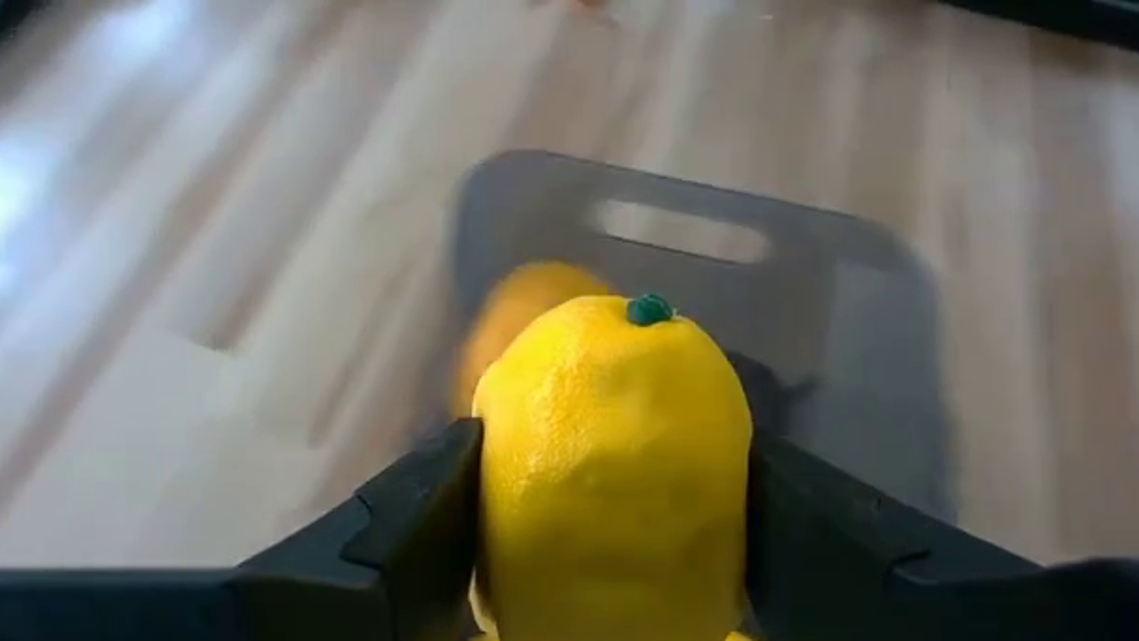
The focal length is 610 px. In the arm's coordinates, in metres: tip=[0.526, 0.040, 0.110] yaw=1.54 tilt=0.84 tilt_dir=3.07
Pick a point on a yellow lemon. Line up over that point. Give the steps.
Yellow lemon: at (613, 461)
Where the gripper would land: (606, 449)
Offset right in the picture ~ -0.003 m
Offset up in the picture ~ -0.010 m
Picture right, in the arm's axes = (cos(yaw), sin(yaw)) = (cos(1.54), sin(1.54)) = (0.031, 1.000)
Picture up, in the arm's axes = (-sin(yaw), cos(yaw)) = (-1.000, 0.031)
Move = offset right * picture right + offset up * picture up = -0.003 * (0.031, 1.000) + (-0.010) * (-1.000, 0.031) = (0.010, -0.003) m
Goal = tip + move = (0.526, 0.040) + (0.010, -0.003) = (0.536, 0.037) m
Length of the move = sqrt(0.010**2 + (-0.003)**2) = 0.010 m
Already lined up (within 0.02 m)? 0.010 < 0.02, so yes
